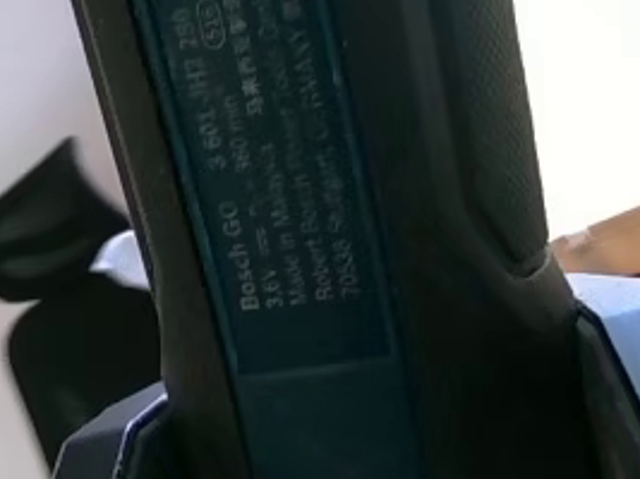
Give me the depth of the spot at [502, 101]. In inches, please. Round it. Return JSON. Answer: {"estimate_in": 3}
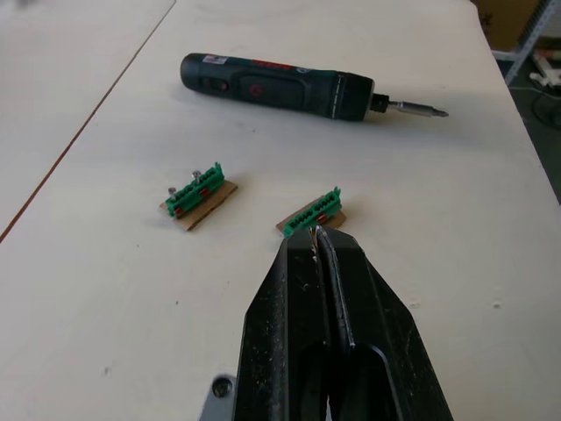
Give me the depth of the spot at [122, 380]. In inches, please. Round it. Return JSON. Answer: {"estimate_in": 7}
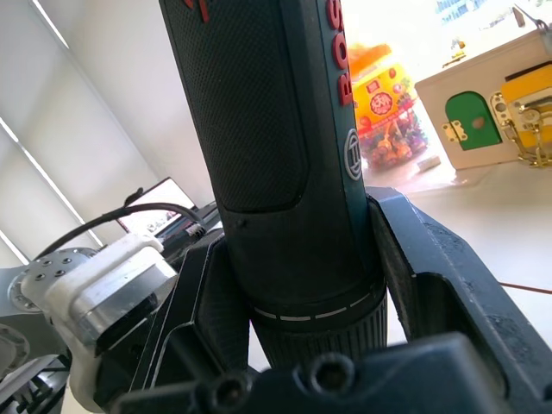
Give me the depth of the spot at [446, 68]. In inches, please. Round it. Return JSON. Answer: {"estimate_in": 16}
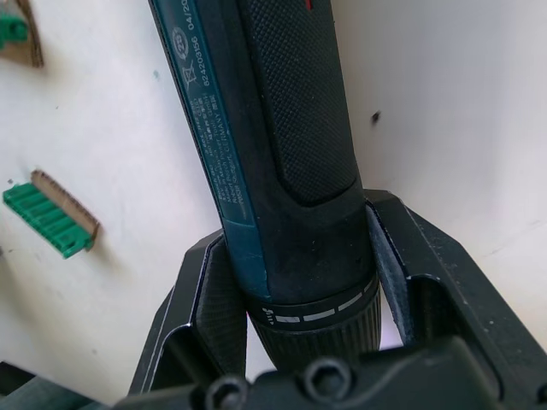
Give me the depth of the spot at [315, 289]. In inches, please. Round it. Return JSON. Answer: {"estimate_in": 3}
